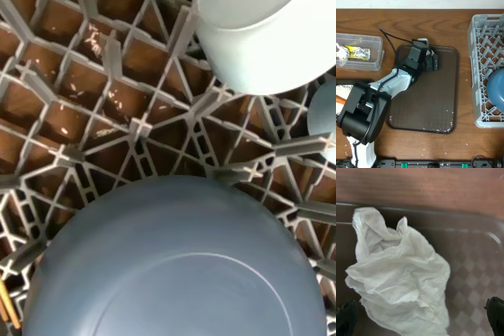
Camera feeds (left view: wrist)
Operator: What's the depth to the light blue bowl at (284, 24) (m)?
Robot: 0.220 m or so.
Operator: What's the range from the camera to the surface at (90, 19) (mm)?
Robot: It's 305 mm away.
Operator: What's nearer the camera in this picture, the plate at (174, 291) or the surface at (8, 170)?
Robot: Should be the plate at (174, 291).
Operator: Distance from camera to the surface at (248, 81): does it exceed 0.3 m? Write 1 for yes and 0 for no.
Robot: 0
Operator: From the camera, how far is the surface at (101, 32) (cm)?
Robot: Around 30.9 cm.
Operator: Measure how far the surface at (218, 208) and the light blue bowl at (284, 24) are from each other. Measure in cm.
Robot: I'd say 11.4 cm.
